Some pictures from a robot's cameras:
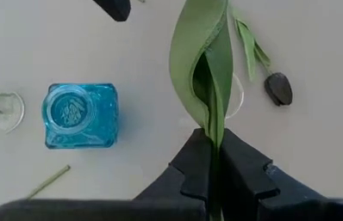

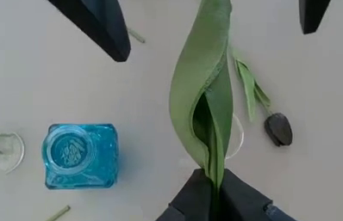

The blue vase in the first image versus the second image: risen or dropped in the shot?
risen
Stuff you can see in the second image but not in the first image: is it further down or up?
up
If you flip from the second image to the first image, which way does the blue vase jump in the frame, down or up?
up
